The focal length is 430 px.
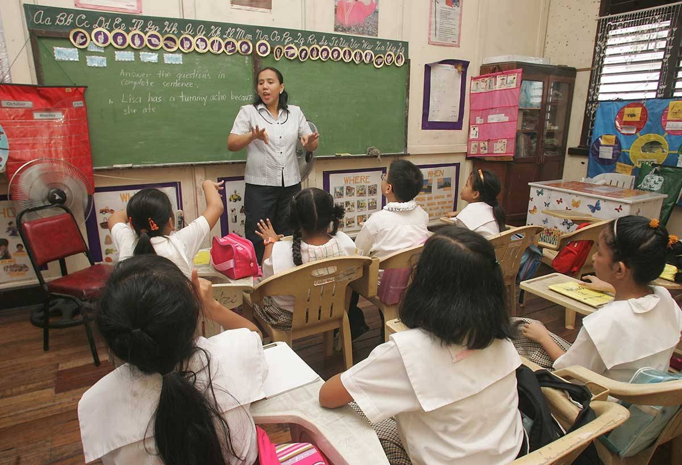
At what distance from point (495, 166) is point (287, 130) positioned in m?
2.52

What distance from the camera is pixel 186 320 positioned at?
2.61ft

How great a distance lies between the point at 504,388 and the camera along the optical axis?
926 millimetres

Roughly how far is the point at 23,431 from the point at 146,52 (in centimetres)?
240

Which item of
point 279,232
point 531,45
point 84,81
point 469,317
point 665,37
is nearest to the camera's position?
point 469,317

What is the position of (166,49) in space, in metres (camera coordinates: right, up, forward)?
(-1.24, 1.30, 3.04)

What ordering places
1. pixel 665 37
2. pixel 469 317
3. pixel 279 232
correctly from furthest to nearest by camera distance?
pixel 665 37 > pixel 279 232 > pixel 469 317

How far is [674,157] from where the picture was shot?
3971 millimetres

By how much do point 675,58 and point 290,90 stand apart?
365cm

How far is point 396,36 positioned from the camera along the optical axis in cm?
407

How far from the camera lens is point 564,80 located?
471cm

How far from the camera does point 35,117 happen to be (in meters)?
2.53

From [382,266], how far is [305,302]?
40 cm

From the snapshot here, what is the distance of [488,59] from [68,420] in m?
4.73

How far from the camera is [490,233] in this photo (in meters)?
2.45

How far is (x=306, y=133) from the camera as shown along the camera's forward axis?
3.36 meters

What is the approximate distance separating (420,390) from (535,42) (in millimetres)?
5422

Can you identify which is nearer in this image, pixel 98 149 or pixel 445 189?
pixel 98 149

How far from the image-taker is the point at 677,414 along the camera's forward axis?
1.13 m

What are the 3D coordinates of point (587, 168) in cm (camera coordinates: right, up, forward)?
(277, 72, 479)

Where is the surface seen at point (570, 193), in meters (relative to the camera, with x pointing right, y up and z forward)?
(1.99, 0.34, 3.71)

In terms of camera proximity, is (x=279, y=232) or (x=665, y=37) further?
(x=665, y=37)

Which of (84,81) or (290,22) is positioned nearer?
(84,81)
